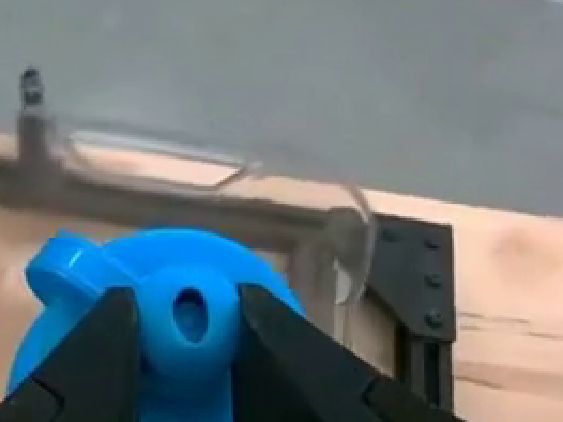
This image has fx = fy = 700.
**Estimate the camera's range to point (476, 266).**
39.3cm.

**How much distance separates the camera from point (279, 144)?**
144.7cm.

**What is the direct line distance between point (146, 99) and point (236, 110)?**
18.7cm.

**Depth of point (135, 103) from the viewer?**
140.7cm.

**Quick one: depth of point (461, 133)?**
155.9cm.

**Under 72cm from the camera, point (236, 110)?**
Nope.

